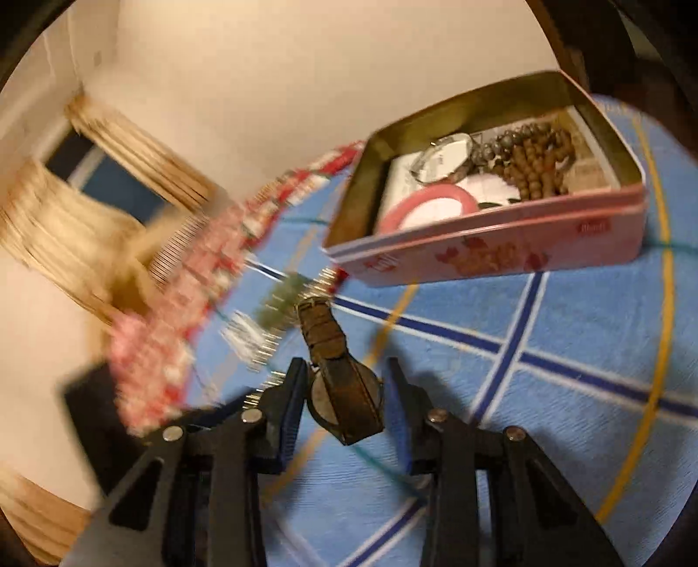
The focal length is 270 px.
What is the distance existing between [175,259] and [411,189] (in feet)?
6.062

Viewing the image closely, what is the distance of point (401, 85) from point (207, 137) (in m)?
1.745

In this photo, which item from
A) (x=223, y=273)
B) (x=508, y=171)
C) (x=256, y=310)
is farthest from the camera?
(x=223, y=273)

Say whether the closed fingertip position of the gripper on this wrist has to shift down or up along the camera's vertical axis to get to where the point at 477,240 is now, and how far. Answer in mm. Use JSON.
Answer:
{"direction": "up", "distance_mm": 64}

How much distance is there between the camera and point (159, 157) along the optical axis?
1.594 m

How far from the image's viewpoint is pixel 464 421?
10.3 cm

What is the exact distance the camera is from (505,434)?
6.4 cm

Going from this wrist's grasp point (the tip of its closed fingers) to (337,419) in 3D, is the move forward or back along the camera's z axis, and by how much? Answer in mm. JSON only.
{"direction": "back", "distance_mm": 23}

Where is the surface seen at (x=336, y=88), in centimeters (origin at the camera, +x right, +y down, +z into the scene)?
(-2.6, -109.7, 108.7)

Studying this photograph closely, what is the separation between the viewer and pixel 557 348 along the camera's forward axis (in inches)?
3.46

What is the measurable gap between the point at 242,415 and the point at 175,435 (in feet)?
0.079

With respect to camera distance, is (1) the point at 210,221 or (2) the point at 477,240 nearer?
(2) the point at 477,240

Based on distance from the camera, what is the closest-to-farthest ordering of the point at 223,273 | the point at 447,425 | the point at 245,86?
the point at 447,425
the point at 223,273
the point at 245,86

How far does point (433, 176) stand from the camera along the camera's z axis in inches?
7.94

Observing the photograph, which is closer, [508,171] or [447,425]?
[447,425]

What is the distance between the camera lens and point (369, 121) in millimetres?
1223

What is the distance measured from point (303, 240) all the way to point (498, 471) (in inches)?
11.16

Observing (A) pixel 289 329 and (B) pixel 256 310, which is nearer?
(A) pixel 289 329

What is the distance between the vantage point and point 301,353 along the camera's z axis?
209 millimetres

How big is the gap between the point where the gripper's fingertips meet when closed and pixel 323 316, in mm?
30

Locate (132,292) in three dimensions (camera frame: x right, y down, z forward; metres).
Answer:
(-1.643, -0.049, 1.646)

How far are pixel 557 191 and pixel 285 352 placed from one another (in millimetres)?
233

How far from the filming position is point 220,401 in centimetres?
24.9

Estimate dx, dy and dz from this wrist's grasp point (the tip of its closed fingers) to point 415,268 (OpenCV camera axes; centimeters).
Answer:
(4.3, -5.4, 2.3)

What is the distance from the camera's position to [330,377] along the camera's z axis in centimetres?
11.6

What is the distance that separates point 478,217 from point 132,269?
229.3cm

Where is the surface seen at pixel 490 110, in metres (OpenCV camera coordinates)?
(0.126, -0.158, 0.157)
